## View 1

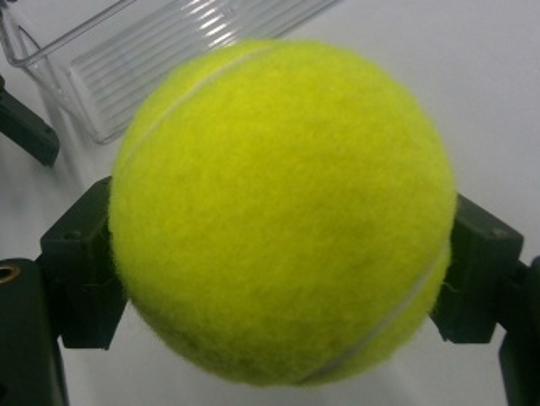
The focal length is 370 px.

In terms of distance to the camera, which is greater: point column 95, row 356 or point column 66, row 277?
point column 95, row 356
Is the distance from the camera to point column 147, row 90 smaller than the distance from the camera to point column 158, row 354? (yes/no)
No
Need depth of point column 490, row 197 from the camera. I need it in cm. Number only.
17.9
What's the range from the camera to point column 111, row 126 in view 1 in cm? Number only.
23.4
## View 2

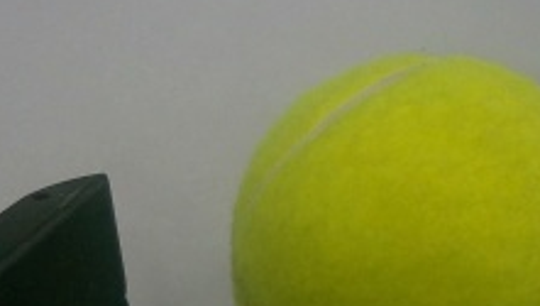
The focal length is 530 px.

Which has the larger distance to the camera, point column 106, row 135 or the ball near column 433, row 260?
point column 106, row 135
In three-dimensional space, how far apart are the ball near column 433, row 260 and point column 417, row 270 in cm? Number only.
0.2
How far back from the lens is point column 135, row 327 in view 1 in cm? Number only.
17.6
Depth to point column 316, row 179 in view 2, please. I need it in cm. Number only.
6.9
